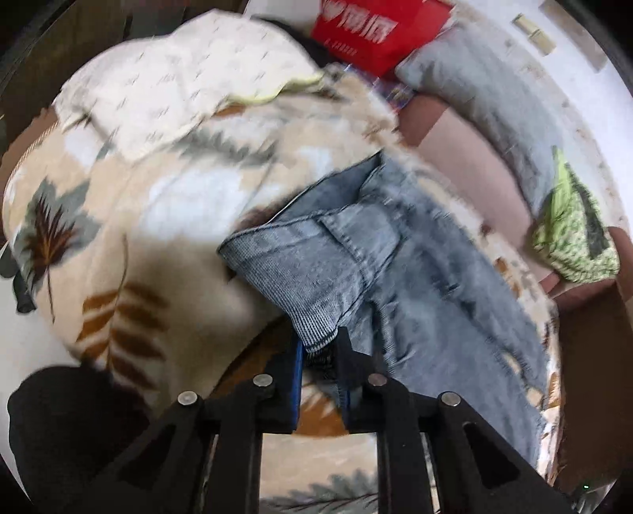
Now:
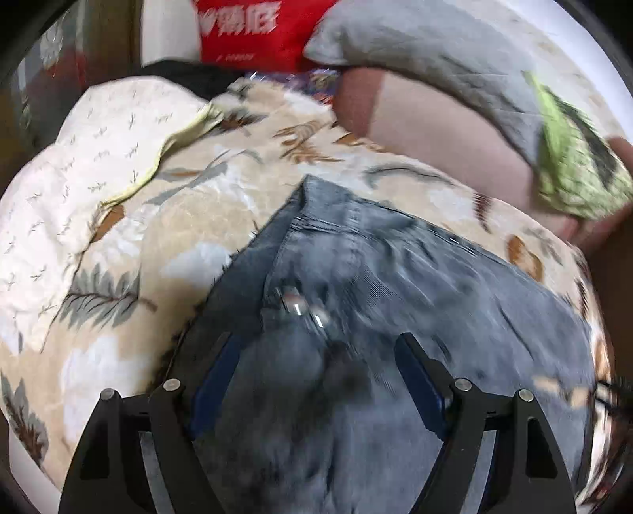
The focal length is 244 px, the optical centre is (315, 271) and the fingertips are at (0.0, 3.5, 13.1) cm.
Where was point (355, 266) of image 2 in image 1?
[403, 219]
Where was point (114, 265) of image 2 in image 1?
[236, 137]
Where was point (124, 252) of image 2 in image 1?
[245, 134]
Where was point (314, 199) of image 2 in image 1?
[385, 165]
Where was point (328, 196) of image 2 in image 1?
[392, 169]
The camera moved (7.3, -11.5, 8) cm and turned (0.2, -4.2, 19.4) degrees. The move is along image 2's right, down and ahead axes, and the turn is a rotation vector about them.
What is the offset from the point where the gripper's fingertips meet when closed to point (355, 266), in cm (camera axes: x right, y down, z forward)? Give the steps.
In image 1: (403, 219)
Lens distortion: too large to triangulate
Depth ≈ 20.0 cm
Right of the camera = (x - centre x) * depth / focal length = (355 - 315) * 20.0 / 244 = 3.3 cm
Down from the camera = (y - centre y) * depth / focal length = (266 - 271) * 20.0 / 244 = -0.4 cm
From the fingertips = (right, down, depth) - fingertips = (3.3, -0.4, 20.0) - (0.0, 3.5, 13.1) = (3.3, -3.9, 6.9) cm
Between the fingers? no
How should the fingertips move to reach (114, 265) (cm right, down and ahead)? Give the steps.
In image 1: (236, 137)
Lens distortion: too large to triangulate
Depth ≈ 17.8 cm
Right of the camera ≈ -19.7 cm
Down from the camera ≈ -0.6 cm
From the fingertips = (right, down, depth) - fingertips = (-19.7, -0.6, 17.8) - (0.0, 3.5, 13.1) = (-19.7, -4.1, 4.7) cm
Between the fingers? no
